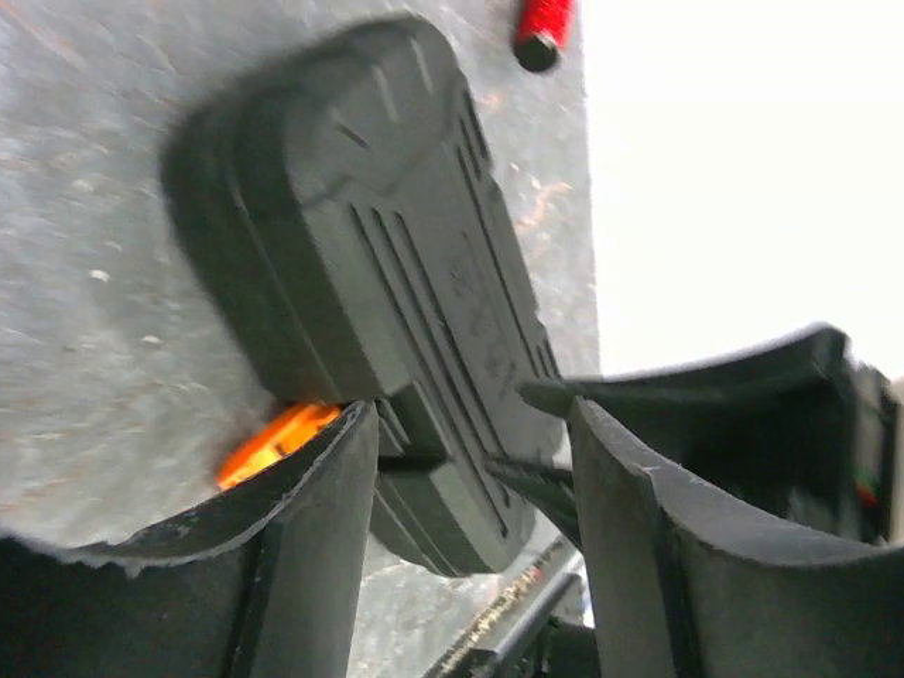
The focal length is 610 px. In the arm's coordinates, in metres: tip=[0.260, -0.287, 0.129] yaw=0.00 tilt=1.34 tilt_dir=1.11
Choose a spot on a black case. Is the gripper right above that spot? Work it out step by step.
Black case: pixel (346, 229)
Where the gripper would land: (158, 425)
Offset right in the image: about 0.010 m
Offset up in the image: about 0.060 m
Image right, in the arm's axes = (cos(yaw), sin(yaw)) = (cos(0.00), sin(0.00)) = (1.000, 0.000)
Image up, in the arm's axes = (-sin(yaw), cos(yaw)) = (0.000, 1.000)
Move = offset right * image right + offset up * image up = 0.010 * (1.000, 0.000) + 0.060 * (0.000, 1.000) = (0.010, 0.060) m
Goal = tip + move = (0.260, -0.287) + (0.010, 0.060) = (0.270, -0.227) m
Distance to move = sqrt(0.010^2 + 0.060^2) = 0.061 m
Lined up (within 0.02 m)? 0.061 >= 0.02, so no
